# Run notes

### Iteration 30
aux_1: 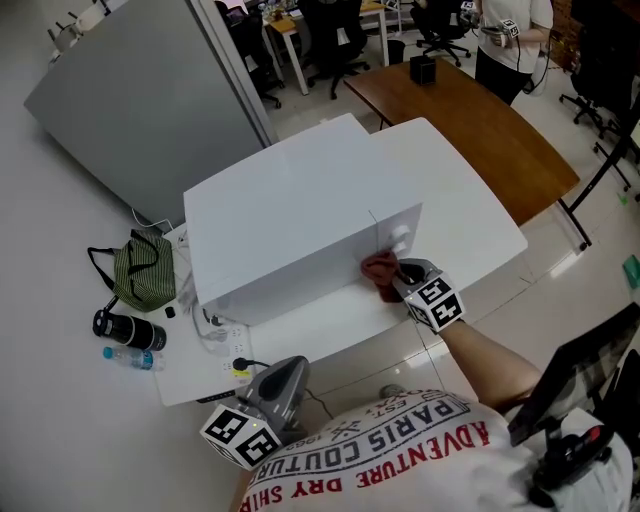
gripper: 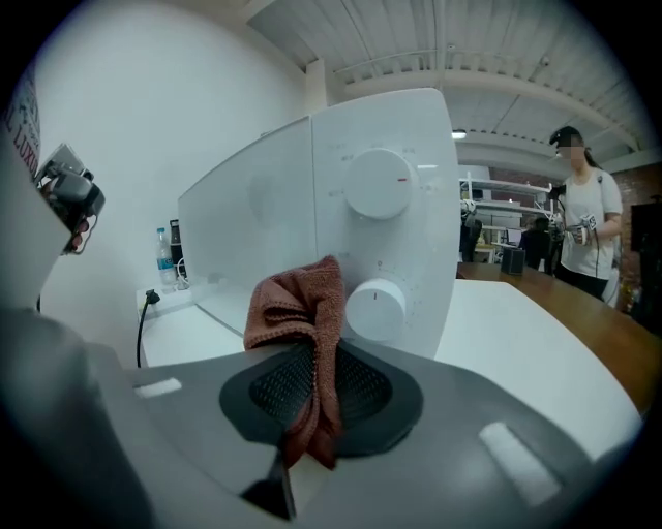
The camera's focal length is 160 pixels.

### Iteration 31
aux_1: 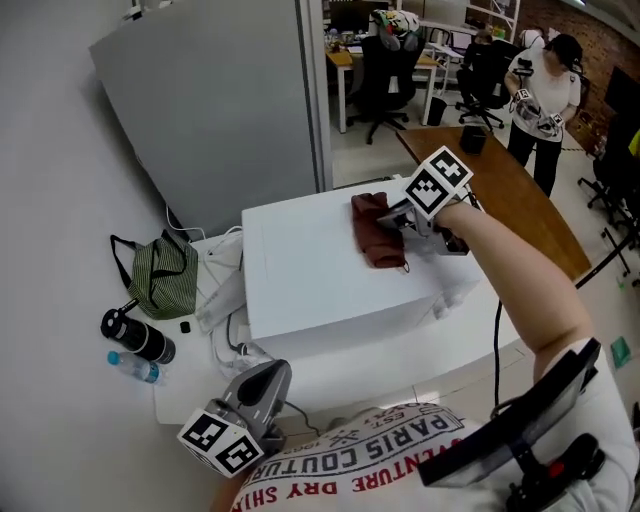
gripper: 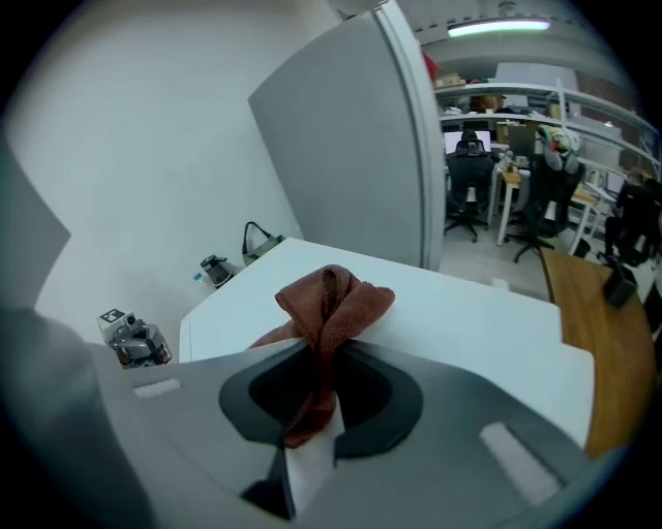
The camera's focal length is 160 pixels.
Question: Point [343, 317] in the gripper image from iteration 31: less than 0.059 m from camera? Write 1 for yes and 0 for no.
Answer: 0

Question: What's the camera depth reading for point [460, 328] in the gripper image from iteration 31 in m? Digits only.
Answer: 0.095

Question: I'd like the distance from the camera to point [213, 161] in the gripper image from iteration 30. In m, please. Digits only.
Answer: 0.612

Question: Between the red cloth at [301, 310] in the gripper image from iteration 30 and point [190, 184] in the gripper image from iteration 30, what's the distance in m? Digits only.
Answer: 0.855

